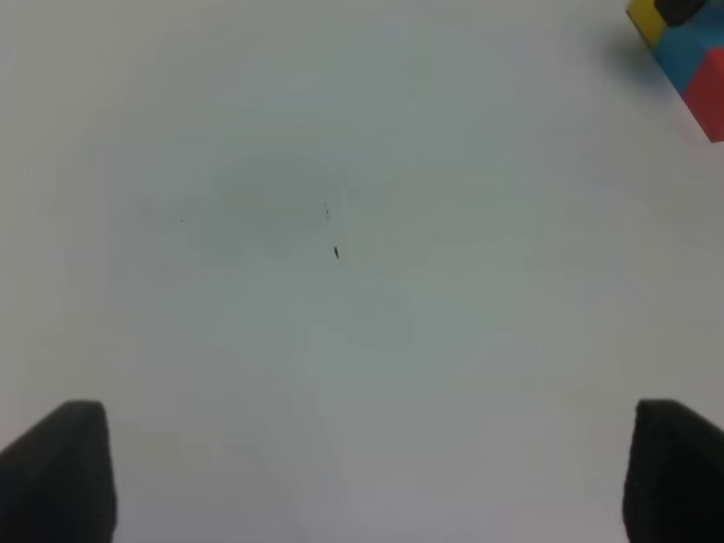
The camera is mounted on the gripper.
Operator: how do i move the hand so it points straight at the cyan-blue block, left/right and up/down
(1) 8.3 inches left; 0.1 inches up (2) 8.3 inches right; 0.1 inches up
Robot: (2) 8.3 inches right; 0.1 inches up
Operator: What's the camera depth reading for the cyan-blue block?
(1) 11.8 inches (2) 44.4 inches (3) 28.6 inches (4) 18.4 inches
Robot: (4) 18.4 inches
